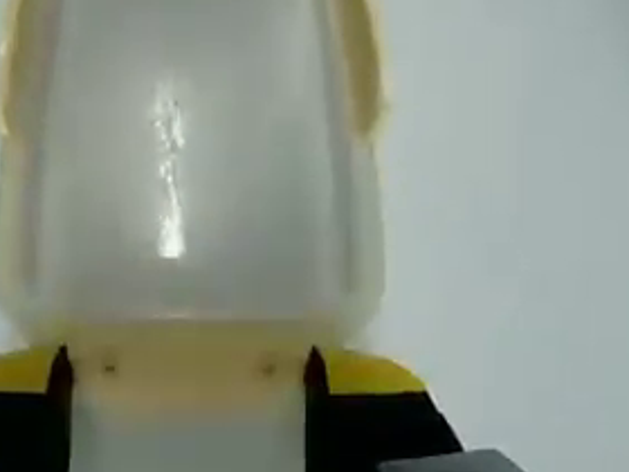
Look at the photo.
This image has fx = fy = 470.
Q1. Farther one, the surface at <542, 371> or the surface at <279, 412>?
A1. surface at <542, 371>

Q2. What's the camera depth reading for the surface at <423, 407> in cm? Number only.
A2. 9.1

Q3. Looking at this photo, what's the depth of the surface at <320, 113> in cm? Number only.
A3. 14.0

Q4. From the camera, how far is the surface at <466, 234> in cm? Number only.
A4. 15.5

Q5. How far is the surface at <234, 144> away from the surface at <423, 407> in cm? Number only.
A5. 8.6

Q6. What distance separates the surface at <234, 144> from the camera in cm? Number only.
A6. 13.2

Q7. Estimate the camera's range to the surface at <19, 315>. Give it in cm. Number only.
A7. 11.4

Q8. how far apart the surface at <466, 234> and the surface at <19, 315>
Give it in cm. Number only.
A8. 14.0

